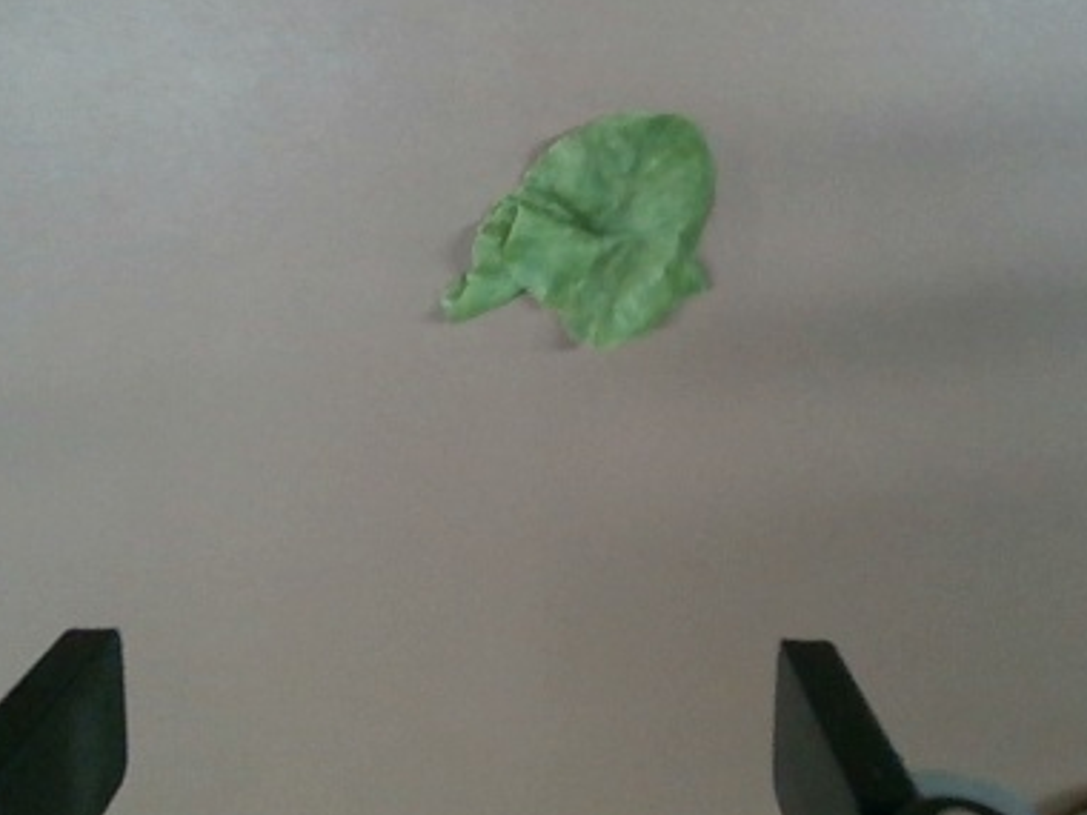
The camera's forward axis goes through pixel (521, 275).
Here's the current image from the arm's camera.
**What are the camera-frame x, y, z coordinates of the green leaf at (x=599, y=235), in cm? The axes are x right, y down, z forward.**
(3.6, -1.8, 51.4)

